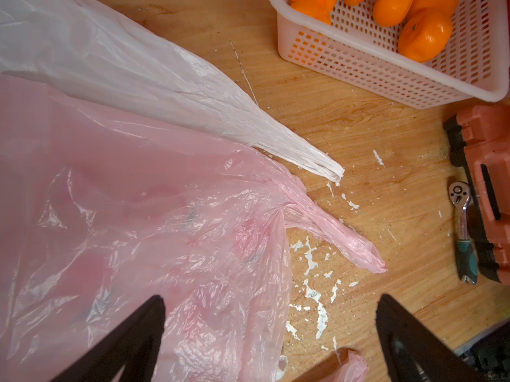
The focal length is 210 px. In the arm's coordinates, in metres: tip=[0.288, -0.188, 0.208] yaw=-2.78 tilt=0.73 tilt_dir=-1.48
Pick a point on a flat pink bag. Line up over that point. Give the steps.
Flat pink bag: at (126, 215)
Going straight down, the gripper lands at: (236, 262)
Error right in the picture ≈ -0.113 m
Error up in the picture ≈ 0.048 m
Picture right, in the arm's axes = (cos(yaw), sin(yaw)) = (cos(-2.78), sin(-2.78)) = (-0.935, -0.354)
Picture up, in the arm's axes = (-sin(yaw), cos(yaw)) = (0.354, -0.935)
Move = error right * picture right + error up * picture up = -0.113 * (-0.935, -0.354) + 0.048 * (0.354, -0.935) = (0.123, -0.005) m
Target = tip + move = (0.288, -0.188) + (0.123, -0.005) = (0.411, -0.193) m
Length of the move = sqrt(0.123^2 + (-0.005)^2) = 0.123 m
Lined up before the move (within 0.02 m)? 0.123 >= 0.02, so no
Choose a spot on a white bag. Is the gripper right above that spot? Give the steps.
White bag: at (126, 66)
Going straight down, the gripper lands at: (236, 262)
Error right in the picture ≈ -0.121 m
Error up in the picture ≈ 0.183 m
Picture right, in the arm's axes = (cos(yaw), sin(yaw)) = (cos(-2.78), sin(-2.78)) = (-0.935, -0.354)
Picture up, in the arm's axes = (-sin(yaw), cos(yaw)) = (0.354, -0.935)
Move = error right * picture right + error up * picture up = -0.121 * (-0.935, -0.354) + 0.183 * (0.354, -0.935) = (0.178, -0.128) m
Target = tip + move = (0.288, -0.188) + (0.178, -0.128) = (0.466, -0.316) m
Length of the move = sqrt(0.178^2 + (-0.128)^2) = 0.219 m
Lined up (within 0.02 m)? 0.219 >= 0.02, so no
